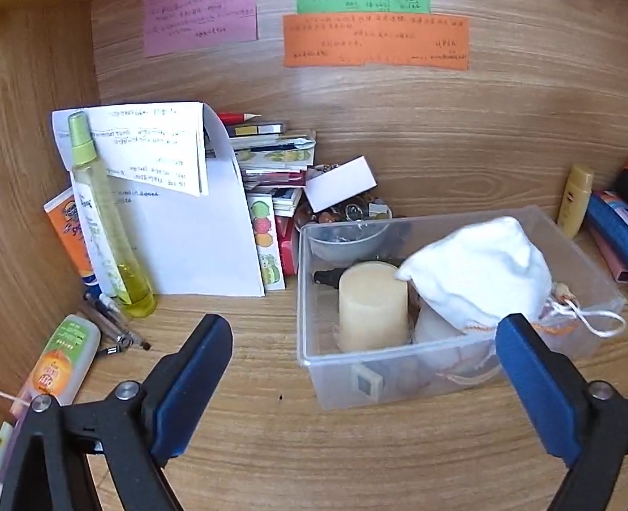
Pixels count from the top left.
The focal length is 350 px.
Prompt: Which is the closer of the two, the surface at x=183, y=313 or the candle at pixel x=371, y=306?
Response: The candle at pixel x=371, y=306

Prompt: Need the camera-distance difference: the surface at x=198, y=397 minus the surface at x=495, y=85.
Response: -9.6 inches

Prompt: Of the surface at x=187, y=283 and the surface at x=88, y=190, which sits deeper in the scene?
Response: The surface at x=187, y=283

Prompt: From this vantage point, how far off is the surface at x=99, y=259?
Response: 13.2 inches

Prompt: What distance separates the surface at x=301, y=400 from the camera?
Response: 10.3 inches

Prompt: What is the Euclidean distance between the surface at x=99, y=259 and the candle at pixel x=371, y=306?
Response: 11.7 inches

